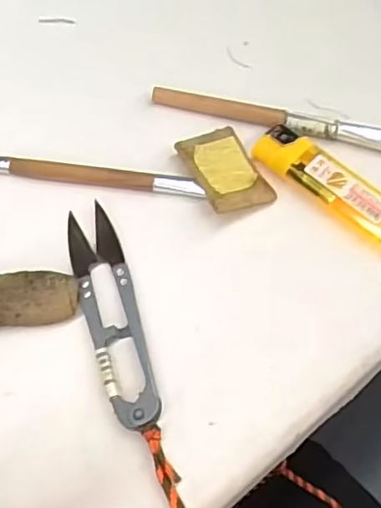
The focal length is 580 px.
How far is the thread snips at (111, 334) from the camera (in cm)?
24.5
